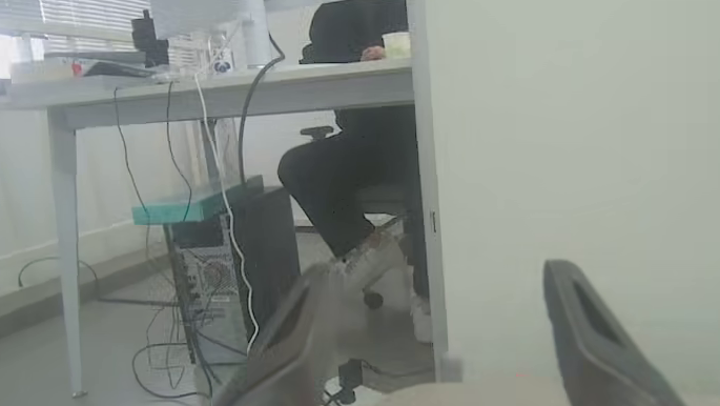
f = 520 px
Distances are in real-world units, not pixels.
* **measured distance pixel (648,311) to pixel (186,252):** 1.20 m
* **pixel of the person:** (349,155)
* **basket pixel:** basket not visible
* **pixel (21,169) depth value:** 2.37 m
